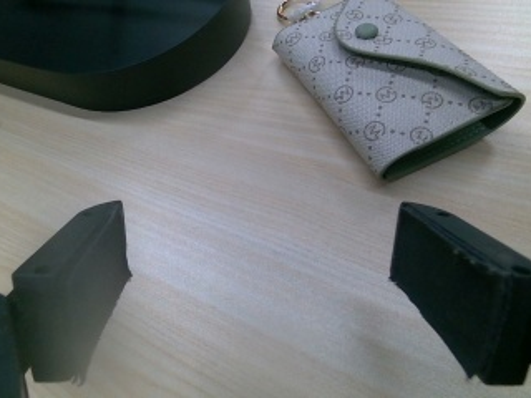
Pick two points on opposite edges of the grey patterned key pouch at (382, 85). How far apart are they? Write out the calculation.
Real size ≈ 6.0 cm
Endpoints: (336, 123), (441, 37)
Size in the image = √((441 − 336)² + (123 − 37)²) = 136 px
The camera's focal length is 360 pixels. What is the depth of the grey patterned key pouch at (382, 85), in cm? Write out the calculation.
Depth = focal length × real size ÷ size in the image = 360 × 6.0 ÷ 136 = 15.9 cm
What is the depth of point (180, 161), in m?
0.186
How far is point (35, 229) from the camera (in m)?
0.183
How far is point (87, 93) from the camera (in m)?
0.207
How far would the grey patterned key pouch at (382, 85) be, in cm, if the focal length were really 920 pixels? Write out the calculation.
Depth = focal length × real size ÷ size in the image = 920 × 6.0 ÷ 136 = 40.6 cm
